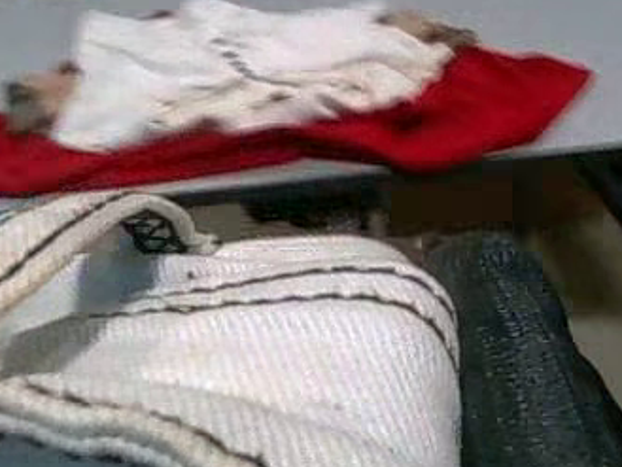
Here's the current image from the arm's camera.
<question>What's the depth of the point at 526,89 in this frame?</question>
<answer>Approximately 648 millimetres</answer>
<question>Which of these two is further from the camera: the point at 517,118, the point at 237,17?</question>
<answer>The point at 237,17</answer>
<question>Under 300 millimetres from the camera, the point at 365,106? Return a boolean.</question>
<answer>False</answer>
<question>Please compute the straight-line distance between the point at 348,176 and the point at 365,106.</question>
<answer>Approximately 77 millimetres</answer>
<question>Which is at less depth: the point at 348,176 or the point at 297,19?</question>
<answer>The point at 348,176</answer>
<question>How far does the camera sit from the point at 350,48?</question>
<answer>Approximately 747 millimetres</answer>
